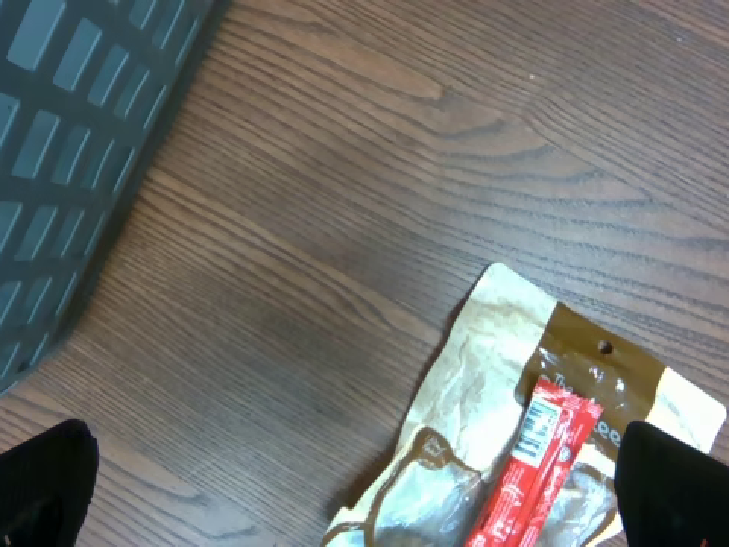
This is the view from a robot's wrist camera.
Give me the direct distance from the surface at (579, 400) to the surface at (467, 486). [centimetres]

Best guess: 7.8 cm.

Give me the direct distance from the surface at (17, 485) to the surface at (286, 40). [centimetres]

Best guess: 27.9 cm.

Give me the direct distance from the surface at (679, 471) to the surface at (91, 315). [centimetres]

Best guess: 31.3 cm.

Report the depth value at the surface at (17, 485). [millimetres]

Depth: 71 mm.

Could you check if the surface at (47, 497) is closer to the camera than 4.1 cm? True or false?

False.

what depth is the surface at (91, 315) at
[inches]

The depth is 11.9 in.

